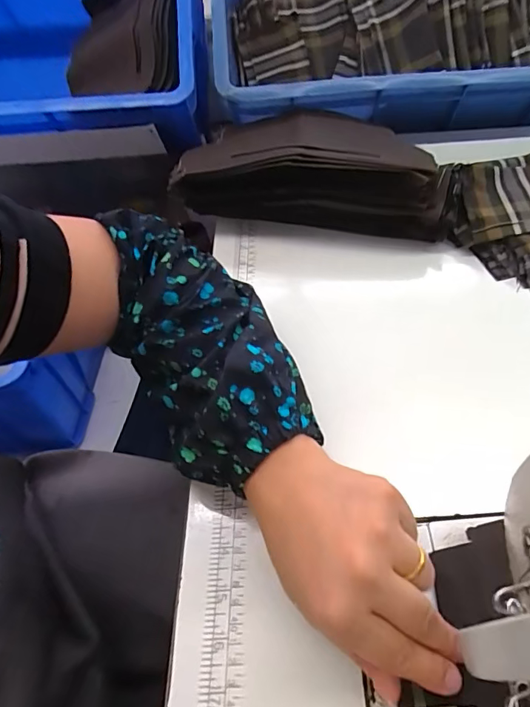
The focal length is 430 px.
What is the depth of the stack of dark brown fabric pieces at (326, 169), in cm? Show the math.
Edge pixels: (180, 158), (448, 191)
Physical span ≈ 31.6 cm
Apparent span = √((448 - 180)² + (191 - 158)²) = 270 px
Depth = focal length × physical span / apparent span = 430 × 31.6 / 270 = 50.3 cm
